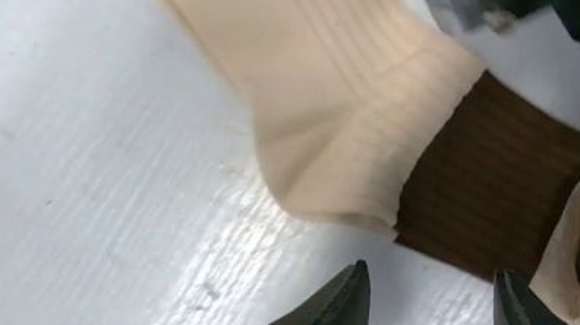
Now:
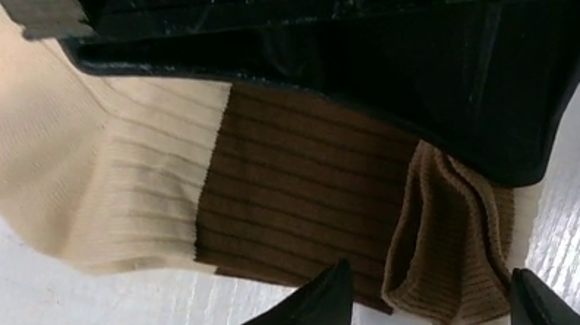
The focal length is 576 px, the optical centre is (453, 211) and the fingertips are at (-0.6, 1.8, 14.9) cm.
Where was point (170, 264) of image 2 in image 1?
[366, 224]
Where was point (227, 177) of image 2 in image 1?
[430, 170]
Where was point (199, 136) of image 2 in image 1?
[422, 135]
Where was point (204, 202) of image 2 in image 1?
[409, 184]
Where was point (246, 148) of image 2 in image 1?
[450, 152]
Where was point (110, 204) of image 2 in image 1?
[345, 167]
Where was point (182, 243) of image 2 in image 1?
[389, 210]
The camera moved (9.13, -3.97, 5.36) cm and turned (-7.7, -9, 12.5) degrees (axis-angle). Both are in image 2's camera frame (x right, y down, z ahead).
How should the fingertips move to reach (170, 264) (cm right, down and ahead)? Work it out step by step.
Match in image 1: (366, 224)
Lens distortion: small
With the camera's turn undone = (366, 224) rotated by (7.7, 9, -12.5) degrees = (453, 156)
Parallax in x = 453 − 170 = 283 px
Pixels from centre = 453 − 453 = 0 px
Depth = (focal length × move right − pixels from centre × move ahead) ÷ parallax = (576 × 9.13 − 0 × 5.36) ÷ 283 = (5258.88 − 0) ÷ 283 = 5258.88 ÷ 283 = 18.6 cm
Right of the camera = (x − centre x) × depth ÷ focal length = (170 − 453) × 18.6 ÷ 576 = -9.1 cm
Down from the camera = (y − centre y) × depth ÷ focal length = (264 − 211) × 18.6 ÷ 576 = 1.7 cm
From the fingertips = (right, down, depth) − fingertips = (-9.1, 1.7, 18.6) − (-0.6, 1.8, 14.9) = (-8.5, -0.1, 3.7) cm
Would closing now pinch that exact spot? no
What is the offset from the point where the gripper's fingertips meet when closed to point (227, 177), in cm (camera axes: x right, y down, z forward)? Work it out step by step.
Match in image 1: (430, 170)
Lens distortion: small
With the camera's turn undone = (430, 170) rotated by (7.7, 9, -12.5) degrees = (503, 87)
Parallax in x = 503 − 227 = 276 px
Pixels from centre = 503 − 453 = 50 px
Depth = (focal length × move right − pixels from centre × move ahead) ÷ parallax = (576 × 9.13 − 50 × 5.36) ÷ 276 = (5258.88 − 268) ÷ 276 = 4990.88 ÷ 276 = 18.1 cm
Right of the camera = (x − centre x) × depth ÷ focal length = (227 − 453) × 18.1 ÷ 576 = -7.1 cm
Down from the camera = (y − centre y) × depth ÷ focal length = (177 − 211) × 18.1 ÷ 576 = -1.1 cm
From the fingertips = (right, down, depth) − fingertips = (-7.1, -1.1, 18.1) − (-0.6, 1.8, 14.9) = (-6.5, -2.9, 3.2) cm
Would closing now pinch that exact spot? no
